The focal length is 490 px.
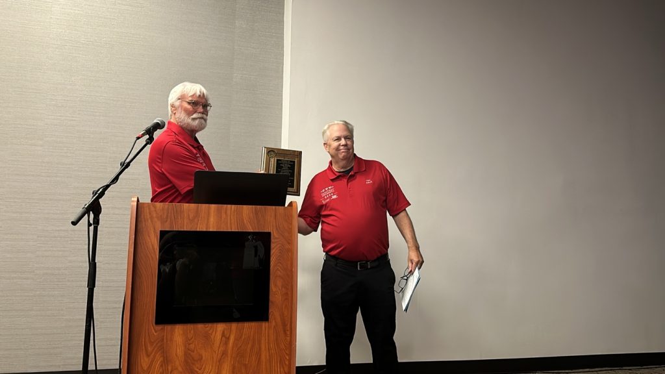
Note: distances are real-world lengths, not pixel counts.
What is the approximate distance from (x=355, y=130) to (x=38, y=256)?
222 centimetres

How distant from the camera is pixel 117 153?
319 cm

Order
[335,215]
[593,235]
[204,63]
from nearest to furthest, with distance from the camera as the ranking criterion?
[335,215]
[204,63]
[593,235]

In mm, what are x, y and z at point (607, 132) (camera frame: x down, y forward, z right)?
(-468, 4230, 2374)

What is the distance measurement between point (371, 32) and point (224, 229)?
241 cm

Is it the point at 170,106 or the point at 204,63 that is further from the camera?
the point at 204,63

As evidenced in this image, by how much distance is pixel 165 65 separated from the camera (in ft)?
11.0

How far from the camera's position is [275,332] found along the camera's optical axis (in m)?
1.80

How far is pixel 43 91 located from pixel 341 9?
2104mm

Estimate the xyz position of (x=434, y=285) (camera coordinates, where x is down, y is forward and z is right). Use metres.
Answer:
(0.73, 3.63, 0.75)

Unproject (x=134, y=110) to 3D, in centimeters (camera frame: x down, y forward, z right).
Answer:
(-51, 324, -131)

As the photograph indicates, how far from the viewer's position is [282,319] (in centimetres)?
183

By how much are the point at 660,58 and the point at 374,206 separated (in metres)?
3.43

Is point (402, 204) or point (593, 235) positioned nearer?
point (402, 204)

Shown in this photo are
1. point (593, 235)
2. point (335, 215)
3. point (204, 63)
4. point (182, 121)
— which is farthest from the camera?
point (593, 235)

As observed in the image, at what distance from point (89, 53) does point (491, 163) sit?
302 cm

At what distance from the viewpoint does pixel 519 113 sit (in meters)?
4.03

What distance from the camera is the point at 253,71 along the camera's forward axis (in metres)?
3.54

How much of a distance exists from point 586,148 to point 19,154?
167 inches

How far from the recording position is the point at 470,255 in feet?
12.3

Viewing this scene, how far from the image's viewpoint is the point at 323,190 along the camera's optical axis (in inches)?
116

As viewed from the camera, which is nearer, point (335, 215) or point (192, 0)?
point (335, 215)

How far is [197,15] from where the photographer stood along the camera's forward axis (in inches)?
136
